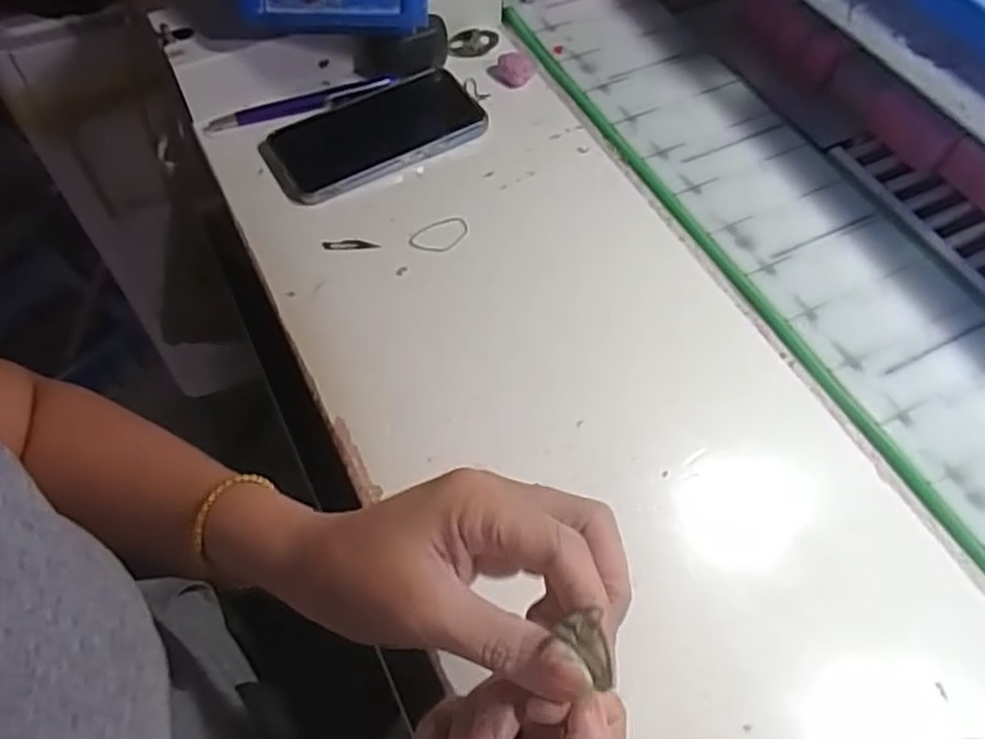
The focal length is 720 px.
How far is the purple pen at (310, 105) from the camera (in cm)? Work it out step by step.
Edge pixels: (203, 129), (398, 79)
Real size across the line of sight: about 14.9 cm
Size in the image = sqrt((398 - 203)^2 + (129 - 79)^2) = 201 px
Distance = focal length * real size / size in the image = 720 * 14.9 / 201 = 53.4 cm
